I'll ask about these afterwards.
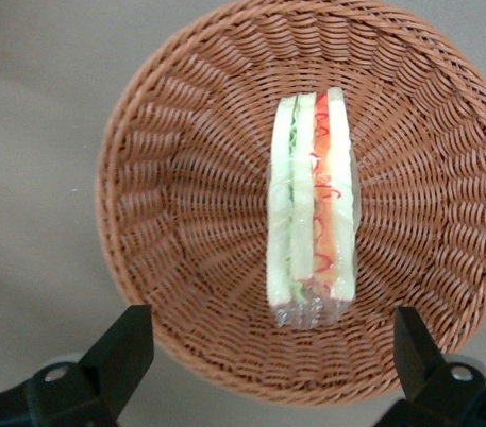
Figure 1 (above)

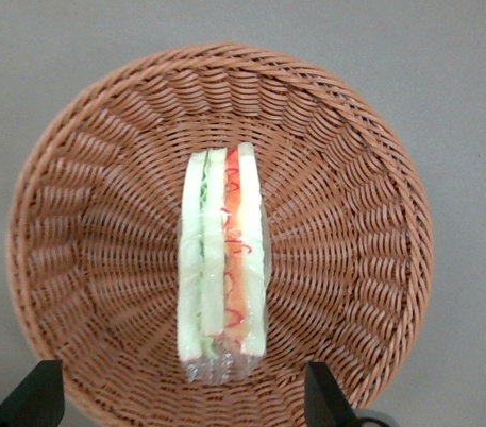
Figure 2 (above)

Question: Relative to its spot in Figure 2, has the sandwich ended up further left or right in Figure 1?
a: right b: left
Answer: a: right

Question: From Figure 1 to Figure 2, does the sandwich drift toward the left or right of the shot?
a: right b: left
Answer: b: left

